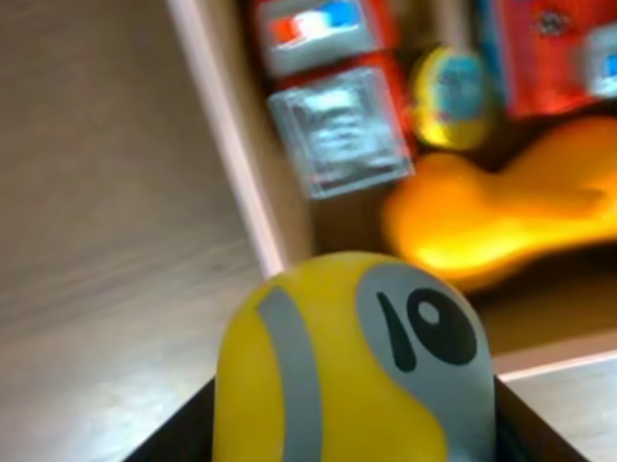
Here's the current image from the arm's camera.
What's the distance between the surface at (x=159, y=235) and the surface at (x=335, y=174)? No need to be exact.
About 0.15 metres.
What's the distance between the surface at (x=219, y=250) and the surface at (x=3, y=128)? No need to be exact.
About 0.14 metres.
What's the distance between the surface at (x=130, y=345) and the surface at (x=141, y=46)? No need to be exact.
About 0.18 metres.
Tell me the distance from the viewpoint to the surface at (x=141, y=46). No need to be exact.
0.27 metres from the camera.
